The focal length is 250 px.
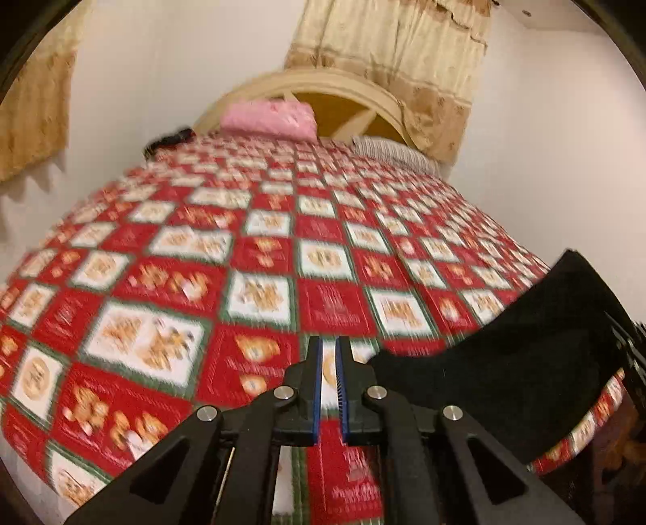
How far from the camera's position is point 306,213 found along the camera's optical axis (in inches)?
19.20

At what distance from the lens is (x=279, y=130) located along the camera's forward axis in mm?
1183

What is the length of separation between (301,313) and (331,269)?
103mm

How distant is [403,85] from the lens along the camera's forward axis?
4.530 ft

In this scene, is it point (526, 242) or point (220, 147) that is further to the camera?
point (526, 242)

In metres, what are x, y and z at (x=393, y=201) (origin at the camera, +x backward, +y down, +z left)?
(-0.724, -0.238, -0.211)

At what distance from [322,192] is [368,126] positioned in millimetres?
1314

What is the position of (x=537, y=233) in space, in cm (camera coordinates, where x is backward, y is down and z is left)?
(-125.5, -31.8, -149.5)

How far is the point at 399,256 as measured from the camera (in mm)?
444

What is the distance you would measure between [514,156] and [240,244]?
87.78 inches

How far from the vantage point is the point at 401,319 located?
1.040 ft

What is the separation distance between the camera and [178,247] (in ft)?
1.077

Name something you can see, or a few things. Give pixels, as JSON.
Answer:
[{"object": "pants", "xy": [505, 364]}]

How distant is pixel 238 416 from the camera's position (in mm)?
66

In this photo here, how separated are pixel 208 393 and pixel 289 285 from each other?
174 millimetres

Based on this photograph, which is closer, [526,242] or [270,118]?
[270,118]

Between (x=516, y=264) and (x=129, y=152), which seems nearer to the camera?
(x=516, y=264)

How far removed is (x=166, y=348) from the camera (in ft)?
0.665
